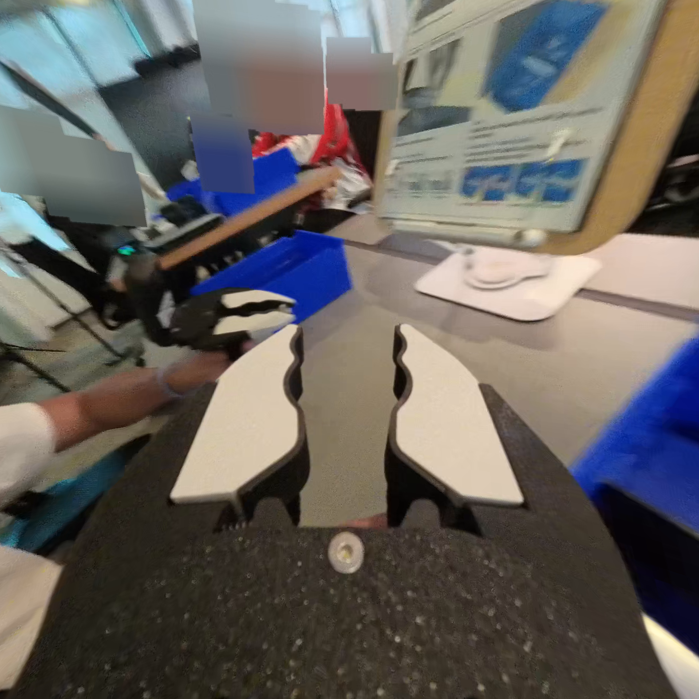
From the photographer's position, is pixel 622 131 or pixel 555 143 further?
pixel 555 143

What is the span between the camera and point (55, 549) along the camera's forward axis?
45.1 cm

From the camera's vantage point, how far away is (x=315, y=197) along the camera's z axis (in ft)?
4.675

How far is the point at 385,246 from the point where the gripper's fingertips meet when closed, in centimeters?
63.3

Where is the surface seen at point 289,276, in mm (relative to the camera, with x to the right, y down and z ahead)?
(-106, -127, 514)

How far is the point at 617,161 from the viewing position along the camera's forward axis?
0.807ft

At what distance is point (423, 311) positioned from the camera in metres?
0.478

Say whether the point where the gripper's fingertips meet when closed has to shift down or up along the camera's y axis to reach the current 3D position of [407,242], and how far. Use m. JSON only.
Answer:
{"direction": "up", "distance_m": 0.245}

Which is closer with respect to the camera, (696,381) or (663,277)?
(696,381)

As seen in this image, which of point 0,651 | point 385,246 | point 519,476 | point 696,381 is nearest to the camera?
point 519,476

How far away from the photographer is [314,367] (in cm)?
46.1

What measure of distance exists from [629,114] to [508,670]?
1.204 ft

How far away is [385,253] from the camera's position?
68.9 centimetres

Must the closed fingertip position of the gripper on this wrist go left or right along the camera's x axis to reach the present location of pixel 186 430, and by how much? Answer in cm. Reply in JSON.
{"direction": "left", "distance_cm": 4.2}

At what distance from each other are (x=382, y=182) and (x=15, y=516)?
3.566 feet

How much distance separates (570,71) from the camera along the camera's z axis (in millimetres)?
260

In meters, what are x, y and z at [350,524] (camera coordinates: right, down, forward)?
(0.001, 0.161, 0.271)

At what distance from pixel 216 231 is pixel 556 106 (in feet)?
2.542

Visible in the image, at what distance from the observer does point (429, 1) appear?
36.3 cm

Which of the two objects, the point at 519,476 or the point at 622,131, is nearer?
the point at 519,476

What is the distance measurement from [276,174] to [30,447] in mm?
894

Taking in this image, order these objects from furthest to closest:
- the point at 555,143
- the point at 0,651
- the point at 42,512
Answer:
1. the point at 42,512
2. the point at 0,651
3. the point at 555,143

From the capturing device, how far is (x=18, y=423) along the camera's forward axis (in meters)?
0.413

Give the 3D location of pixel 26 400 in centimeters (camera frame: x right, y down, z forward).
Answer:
(-294.8, 46.7, 267.6)

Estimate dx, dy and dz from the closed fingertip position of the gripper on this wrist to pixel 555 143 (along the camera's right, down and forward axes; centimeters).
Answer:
(19.5, -18.5, 13.4)

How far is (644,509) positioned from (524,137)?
332 millimetres

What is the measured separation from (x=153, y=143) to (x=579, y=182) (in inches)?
162.41
